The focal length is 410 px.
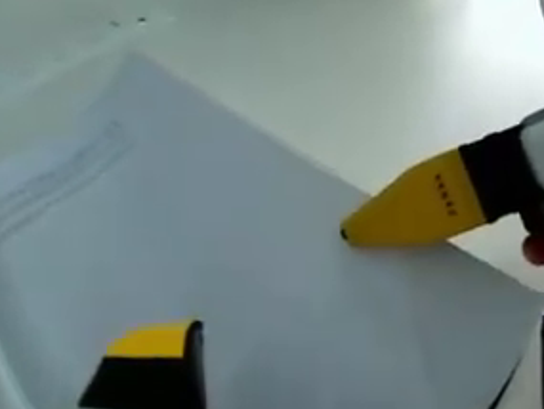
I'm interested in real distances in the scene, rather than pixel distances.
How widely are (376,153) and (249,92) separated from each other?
0.11 metres

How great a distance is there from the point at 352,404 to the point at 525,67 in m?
0.37

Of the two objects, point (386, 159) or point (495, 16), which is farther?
point (495, 16)

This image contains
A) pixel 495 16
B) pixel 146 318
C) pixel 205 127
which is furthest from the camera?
pixel 495 16

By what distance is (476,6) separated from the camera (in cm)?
44.0

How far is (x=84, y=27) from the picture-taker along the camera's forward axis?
402 millimetres

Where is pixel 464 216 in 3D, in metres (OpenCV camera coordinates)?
(0.064, 0.005, 0.124)

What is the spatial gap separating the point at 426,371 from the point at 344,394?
0.03 m

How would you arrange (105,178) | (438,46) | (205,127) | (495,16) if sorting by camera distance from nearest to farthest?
(105,178) → (205,127) → (438,46) → (495,16)

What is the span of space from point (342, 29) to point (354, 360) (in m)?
0.33

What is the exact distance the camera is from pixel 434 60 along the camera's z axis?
1.109ft

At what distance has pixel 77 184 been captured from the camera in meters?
0.23

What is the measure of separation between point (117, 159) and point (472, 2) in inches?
19.35

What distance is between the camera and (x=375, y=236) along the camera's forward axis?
143 mm

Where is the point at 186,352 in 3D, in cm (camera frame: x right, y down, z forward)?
(-2.3, 3.7, 9.6)

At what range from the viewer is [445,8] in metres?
0.43

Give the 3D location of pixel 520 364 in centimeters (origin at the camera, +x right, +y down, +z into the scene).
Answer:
(11.2, 8.3, 15.6)

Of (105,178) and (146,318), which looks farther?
(105,178)

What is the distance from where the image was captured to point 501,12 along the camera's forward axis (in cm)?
43.6

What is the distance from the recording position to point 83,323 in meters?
0.17

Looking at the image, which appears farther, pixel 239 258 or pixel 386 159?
pixel 386 159

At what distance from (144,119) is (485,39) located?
1.201 ft

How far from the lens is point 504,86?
0.31 metres
